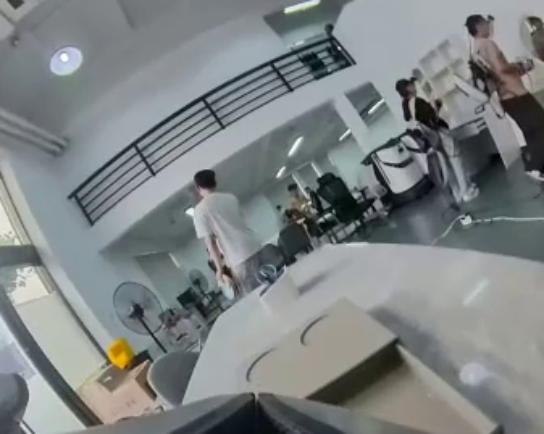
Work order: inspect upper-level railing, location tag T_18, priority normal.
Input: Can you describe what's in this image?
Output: A tilted view of a bright indoor workspace with several people standing around, a pale table in front and a black railing on an upper level.
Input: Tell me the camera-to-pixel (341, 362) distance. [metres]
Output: about 0.25 meters
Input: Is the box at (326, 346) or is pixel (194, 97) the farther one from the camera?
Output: pixel (194, 97)
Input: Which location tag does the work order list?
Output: T_18
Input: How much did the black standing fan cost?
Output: Can't tell from the photo
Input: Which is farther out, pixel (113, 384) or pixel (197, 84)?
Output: pixel (197, 84)
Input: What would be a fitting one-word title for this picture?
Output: Workspace
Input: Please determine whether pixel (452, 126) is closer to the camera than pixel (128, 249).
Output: yes
